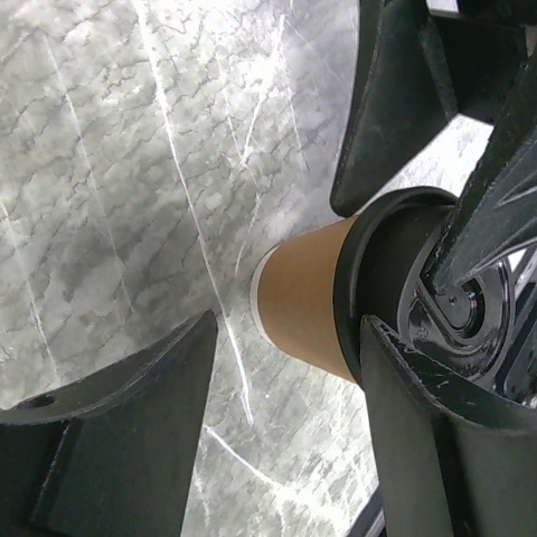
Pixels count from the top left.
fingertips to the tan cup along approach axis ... 3.2 cm
